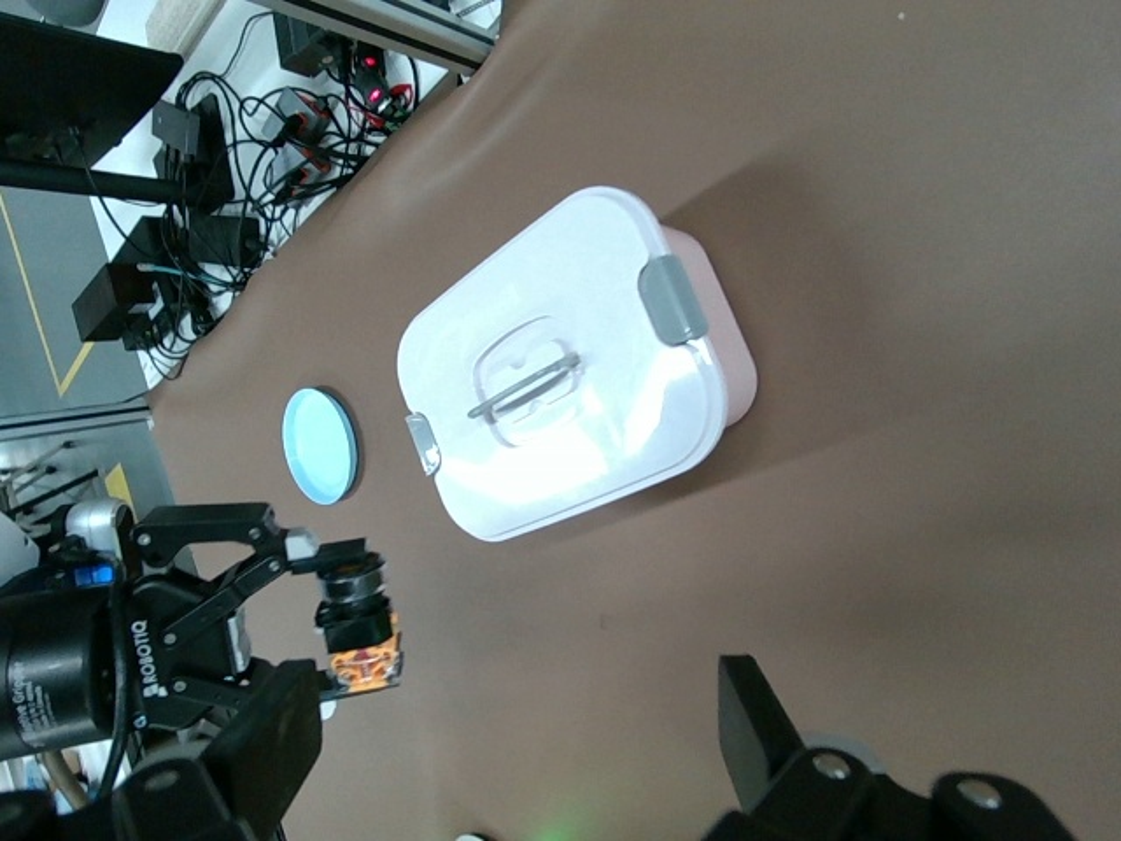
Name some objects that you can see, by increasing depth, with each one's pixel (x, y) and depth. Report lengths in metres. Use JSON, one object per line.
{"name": "white plastic storage box", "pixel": [599, 354], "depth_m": 0.541}
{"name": "black power adapter", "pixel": [305, 49], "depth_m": 0.875}
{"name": "black monitor", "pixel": [67, 97], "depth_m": 0.937}
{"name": "light blue round lid", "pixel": [319, 440], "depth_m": 1.061}
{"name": "black power adapter", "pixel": [119, 298], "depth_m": 1.258}

